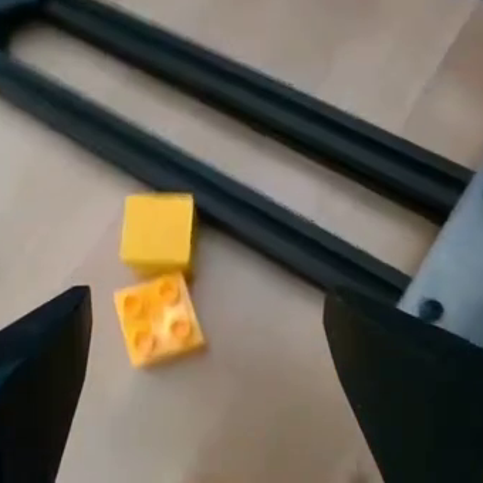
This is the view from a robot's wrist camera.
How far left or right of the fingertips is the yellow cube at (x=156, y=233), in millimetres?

About 19 mm to the left, I think.

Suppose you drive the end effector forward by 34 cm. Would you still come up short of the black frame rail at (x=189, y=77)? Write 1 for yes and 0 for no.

0

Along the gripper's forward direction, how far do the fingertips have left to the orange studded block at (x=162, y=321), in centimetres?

Approximately 7.5 cm.

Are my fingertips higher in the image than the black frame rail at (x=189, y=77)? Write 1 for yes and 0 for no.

0.

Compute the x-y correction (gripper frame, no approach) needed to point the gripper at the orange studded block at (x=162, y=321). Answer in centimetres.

Move the gripper 1.7 cm to the left and 5.1 cm down.

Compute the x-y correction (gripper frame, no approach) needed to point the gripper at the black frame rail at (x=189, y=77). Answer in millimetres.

The alignment correction needed for the black frame rail at (x=189, y=77) in gripper coordinates is 4 mm to the left and 45 mm up.

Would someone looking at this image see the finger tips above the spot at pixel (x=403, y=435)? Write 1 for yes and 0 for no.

1.

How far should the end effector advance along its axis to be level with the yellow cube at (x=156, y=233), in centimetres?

Approx. 9.1 cm.

